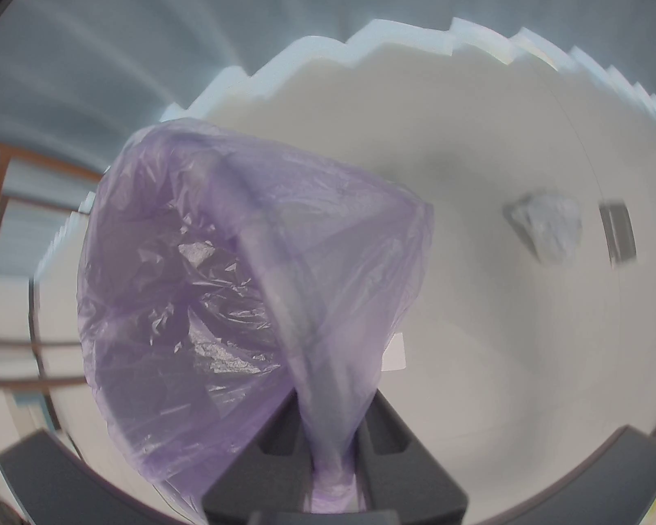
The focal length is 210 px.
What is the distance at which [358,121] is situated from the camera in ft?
1.050

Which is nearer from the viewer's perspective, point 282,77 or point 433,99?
point 433,99

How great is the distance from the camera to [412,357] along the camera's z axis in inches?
10.61

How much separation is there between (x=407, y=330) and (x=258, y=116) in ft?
1.569

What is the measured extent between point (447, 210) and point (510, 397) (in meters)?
0.309

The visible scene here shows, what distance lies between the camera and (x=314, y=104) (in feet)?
1.126

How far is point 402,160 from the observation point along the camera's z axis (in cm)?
29.7

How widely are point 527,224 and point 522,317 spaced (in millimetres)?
136

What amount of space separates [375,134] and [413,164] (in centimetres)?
8.3

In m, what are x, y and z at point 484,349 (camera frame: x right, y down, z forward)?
(0.226, 0.125, 0.244)

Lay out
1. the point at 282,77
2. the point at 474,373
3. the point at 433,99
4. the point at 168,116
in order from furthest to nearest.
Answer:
the point at 168,116, the point at 282,77, the point at 433,99, the point at 474,373

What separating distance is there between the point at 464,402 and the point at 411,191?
32.9 cm

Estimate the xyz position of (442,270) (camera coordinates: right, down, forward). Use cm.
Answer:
(16.0, 1.1, 27.1)

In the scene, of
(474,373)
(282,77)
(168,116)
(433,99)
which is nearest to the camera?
(474,373)

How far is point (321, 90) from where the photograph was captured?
34.4cm

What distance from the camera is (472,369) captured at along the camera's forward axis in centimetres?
24.5

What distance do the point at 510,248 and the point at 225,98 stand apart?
0.663 metres

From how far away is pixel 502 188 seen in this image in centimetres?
25.5

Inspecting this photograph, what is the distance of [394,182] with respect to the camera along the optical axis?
29.7 cm

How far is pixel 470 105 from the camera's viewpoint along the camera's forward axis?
0.900ft

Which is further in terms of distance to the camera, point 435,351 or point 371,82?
point 371,82

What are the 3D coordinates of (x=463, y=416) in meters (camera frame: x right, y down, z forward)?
(0.204, 0.233, 0.237)

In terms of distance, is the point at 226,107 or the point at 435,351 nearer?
the point at 435,351
